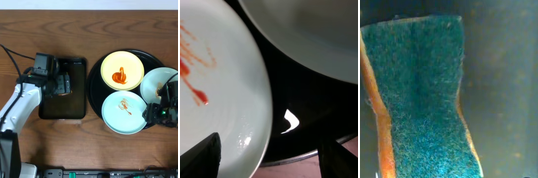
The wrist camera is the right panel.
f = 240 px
Roughly how far is the sponge near (422,104) from the point at (387,21) in the actual scene?

Looks like 5.5 centimeters.

Please tell me the depth of the sponge near (422,104) as seen from the camera.

The camera is 12.0 centimeters from the sponge near (422,104).

The point at (443,99) — depth?

12.2 centimeters, roughly.

Does the gap between the lens and the point at (447,92) exceed 20 centimeters? Return a boolean.

false

